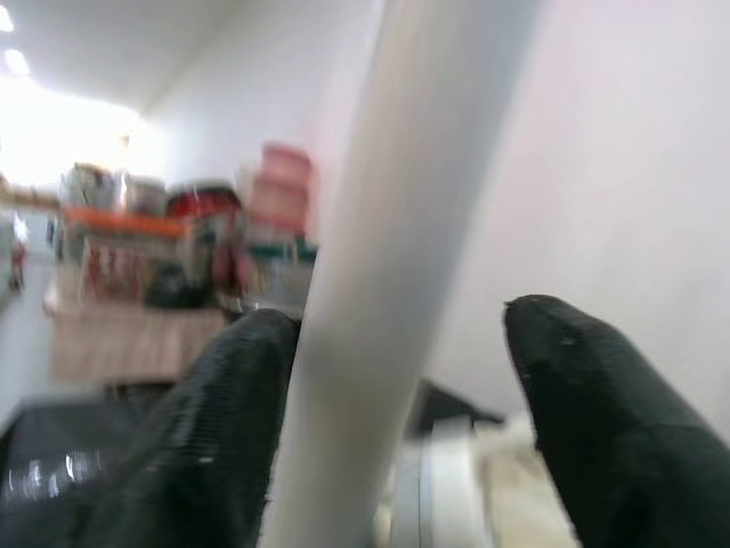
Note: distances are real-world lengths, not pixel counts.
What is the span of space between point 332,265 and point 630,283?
0.875 metres

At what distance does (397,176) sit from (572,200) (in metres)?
0.920

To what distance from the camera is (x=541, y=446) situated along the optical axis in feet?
0.265

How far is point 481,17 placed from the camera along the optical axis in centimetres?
8.3

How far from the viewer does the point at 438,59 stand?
0.084 metres

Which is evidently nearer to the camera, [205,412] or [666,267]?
[205,412]

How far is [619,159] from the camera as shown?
2.829 ft

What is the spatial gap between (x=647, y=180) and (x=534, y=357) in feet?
2.949

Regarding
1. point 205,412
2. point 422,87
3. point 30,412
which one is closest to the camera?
point 205,412

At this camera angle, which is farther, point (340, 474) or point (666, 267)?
point (666, 267)

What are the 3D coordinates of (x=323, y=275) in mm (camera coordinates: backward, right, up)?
(-100, -10, -1)

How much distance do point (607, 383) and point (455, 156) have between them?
0.048m

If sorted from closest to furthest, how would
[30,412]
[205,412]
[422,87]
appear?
1. [205,412]
2. [422,87]
3. [30,412]

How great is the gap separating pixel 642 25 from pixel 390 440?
1.021m

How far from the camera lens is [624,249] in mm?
845

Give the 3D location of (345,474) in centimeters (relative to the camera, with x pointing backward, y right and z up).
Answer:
(-10.3, -0.6, -4.5)

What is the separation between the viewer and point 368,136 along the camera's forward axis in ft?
0.299

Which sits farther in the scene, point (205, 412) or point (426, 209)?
point (426, 209)

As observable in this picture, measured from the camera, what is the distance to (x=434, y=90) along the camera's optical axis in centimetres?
8.6

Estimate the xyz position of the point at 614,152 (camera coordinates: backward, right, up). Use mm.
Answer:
(-868, 453, 225)

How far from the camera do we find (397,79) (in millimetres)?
87

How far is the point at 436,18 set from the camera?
0.083 meters
